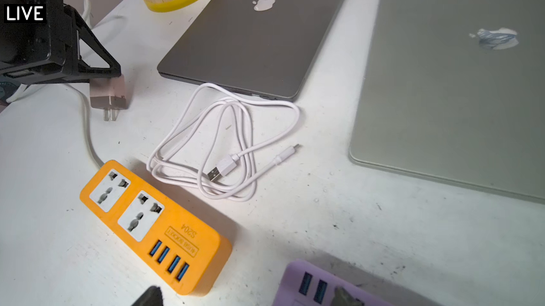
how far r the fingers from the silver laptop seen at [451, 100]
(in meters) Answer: About 0.239 m.
